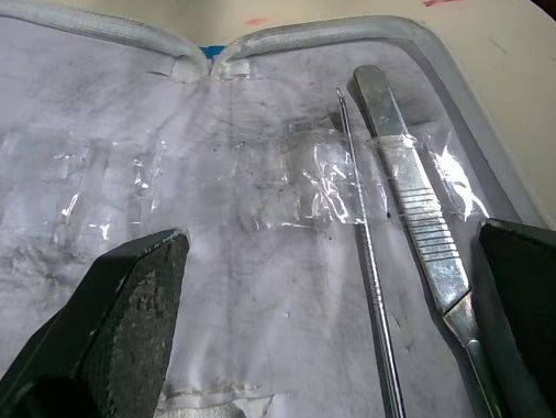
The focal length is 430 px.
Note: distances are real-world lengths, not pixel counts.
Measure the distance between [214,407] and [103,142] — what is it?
78mm

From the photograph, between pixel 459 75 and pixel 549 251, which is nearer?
pixel 549 251

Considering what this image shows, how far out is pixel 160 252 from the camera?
8.4 centimetres

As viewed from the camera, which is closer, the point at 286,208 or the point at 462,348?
the point at 462,348

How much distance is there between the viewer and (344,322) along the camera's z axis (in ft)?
0.29

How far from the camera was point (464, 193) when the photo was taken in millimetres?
110

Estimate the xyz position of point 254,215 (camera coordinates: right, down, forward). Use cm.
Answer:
(-0.6, 0.1, 10.6)

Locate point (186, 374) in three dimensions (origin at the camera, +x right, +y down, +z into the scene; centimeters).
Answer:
(-1.8, 3.2, 8.5)

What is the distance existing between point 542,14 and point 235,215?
16.6cm

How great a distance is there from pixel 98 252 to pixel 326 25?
114 millimetres

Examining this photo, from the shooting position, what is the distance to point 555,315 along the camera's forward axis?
0.07 meters

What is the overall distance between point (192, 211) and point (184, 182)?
0.01m

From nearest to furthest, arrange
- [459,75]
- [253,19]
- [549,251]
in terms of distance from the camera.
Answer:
[549,251]
[459,75]
[253,19]

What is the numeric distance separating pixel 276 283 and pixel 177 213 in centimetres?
3.3

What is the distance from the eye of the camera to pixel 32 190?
108 mm

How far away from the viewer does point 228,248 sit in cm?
10.2

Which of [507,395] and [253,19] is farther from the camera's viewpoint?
[253,19]

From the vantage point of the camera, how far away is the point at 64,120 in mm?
127

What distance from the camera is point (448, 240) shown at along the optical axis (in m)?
0.10

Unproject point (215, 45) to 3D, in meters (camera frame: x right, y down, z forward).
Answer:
(-0.025, -0.065, 0.172)

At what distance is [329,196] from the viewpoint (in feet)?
0.35

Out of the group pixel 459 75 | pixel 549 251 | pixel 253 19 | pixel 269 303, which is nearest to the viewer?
pixel 549 251

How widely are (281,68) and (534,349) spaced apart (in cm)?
10.9
